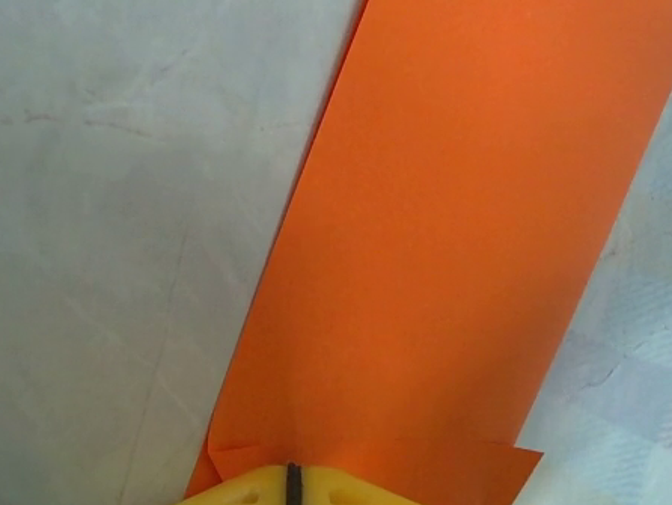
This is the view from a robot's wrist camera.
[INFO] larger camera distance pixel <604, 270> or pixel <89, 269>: Pixel <604, 270>
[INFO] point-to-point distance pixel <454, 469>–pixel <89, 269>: 0.101 m
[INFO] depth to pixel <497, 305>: 0.125 m
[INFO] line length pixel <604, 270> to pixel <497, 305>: 0.060 m
